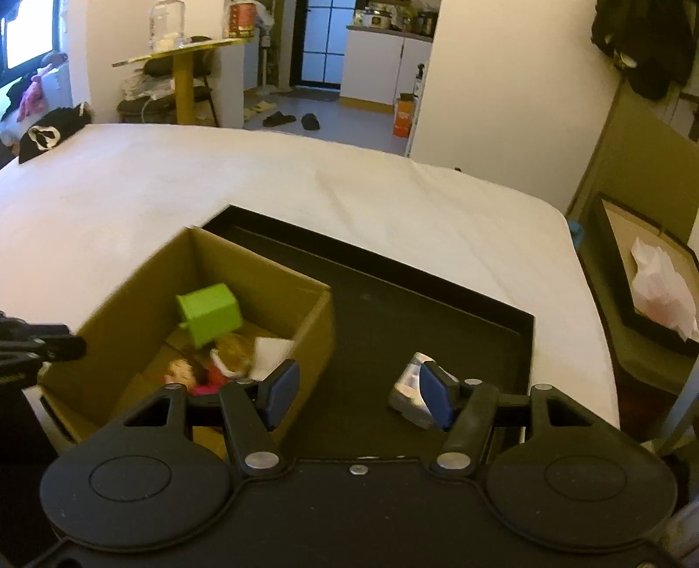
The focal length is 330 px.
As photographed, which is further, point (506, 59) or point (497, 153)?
point (497, 153)

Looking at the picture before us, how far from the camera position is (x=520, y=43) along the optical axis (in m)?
1.028

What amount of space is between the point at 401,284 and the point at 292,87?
3.521 meters

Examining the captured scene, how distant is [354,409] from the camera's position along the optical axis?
27.6cm

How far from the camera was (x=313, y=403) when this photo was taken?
27.6cm

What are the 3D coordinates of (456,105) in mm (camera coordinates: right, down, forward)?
(466, -879, 1349)

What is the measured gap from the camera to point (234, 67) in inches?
60.51

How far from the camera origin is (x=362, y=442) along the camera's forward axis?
0.255m

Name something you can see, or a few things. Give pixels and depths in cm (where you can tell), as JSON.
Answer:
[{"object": "tall cardboard sheet", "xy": [634, 162]}, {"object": "box", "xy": [144, 306], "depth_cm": 24.4}, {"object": "tray floor", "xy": [393, 332], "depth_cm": 33.8}, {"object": "yellow table", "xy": [184, 66], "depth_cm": 85.8}]

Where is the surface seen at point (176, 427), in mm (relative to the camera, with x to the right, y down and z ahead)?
(-43, 33, 63)

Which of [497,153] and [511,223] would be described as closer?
[511,223]

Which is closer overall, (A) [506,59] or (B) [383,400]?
(B) [383,400]

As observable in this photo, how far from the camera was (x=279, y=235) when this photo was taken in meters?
0.407

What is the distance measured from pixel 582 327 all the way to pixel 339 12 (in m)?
3.467

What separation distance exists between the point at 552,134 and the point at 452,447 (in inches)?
67.88

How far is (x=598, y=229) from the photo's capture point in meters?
0.562

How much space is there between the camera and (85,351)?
0.166 meters

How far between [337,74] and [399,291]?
10.978ft
